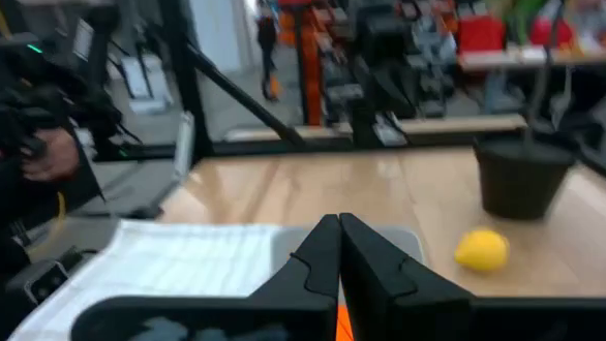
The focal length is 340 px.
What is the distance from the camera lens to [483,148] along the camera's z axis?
0.43m

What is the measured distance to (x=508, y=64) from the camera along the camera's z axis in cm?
187.4

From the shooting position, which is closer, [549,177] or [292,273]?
[292,273]

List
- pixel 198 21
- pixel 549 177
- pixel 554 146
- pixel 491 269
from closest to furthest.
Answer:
pixel 491 269 → pixel 549 177 → pixel 554 146 → pixel 198 21

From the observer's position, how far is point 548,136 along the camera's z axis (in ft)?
1.49

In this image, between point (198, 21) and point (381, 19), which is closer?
point (381, 19)

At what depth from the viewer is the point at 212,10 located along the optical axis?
13.873 feet

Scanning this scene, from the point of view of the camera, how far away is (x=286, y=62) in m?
2.37

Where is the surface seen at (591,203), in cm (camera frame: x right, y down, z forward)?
(39.4, 4.5, 45.1)

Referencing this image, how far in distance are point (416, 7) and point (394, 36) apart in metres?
1.67

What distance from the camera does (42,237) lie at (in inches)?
73.05

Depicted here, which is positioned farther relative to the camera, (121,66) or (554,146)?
(121,66)

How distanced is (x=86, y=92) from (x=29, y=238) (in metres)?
1.71

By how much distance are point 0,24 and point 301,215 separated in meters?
2.18

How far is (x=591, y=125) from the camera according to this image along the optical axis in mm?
603

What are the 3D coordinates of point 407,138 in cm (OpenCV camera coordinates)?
(21.4, -6.4, 68.0)

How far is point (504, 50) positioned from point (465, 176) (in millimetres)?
1946

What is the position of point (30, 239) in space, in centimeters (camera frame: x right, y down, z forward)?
(-151.0, 38.1, 183.6)

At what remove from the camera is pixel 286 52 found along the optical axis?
2.33m

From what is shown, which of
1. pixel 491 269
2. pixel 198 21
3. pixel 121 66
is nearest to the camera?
pixel 491 269

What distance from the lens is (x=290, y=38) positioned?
228.8 centimetres

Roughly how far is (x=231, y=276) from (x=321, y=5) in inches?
86.20

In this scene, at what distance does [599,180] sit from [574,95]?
227.6 centimetres
